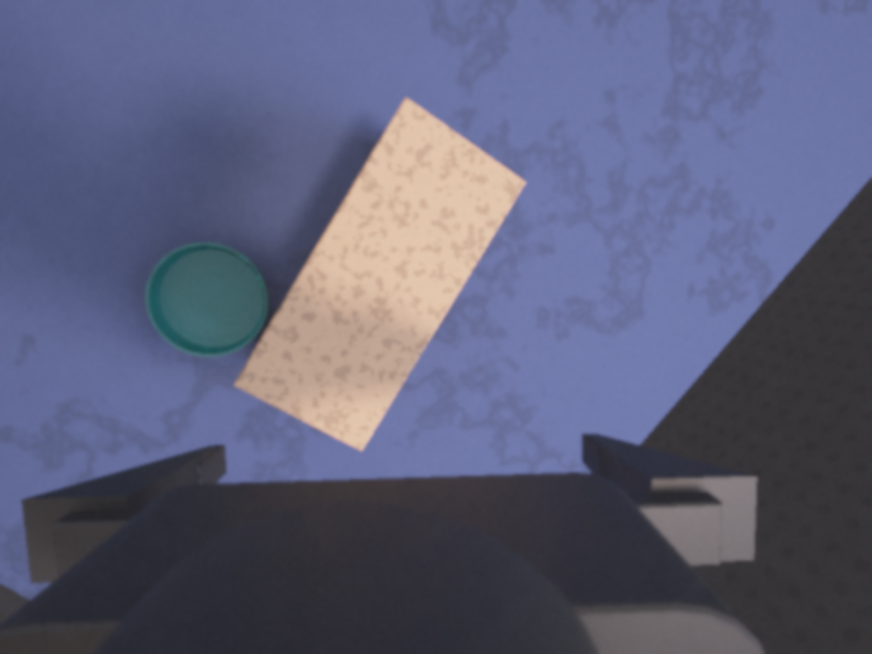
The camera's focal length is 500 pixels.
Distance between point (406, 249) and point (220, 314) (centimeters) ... 11.9 cm
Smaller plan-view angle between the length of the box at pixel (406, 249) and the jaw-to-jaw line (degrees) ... 56°
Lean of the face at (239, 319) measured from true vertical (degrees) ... 90°
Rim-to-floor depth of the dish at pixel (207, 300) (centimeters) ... 0.9 cm
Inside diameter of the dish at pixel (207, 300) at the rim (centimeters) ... 5.4 cm
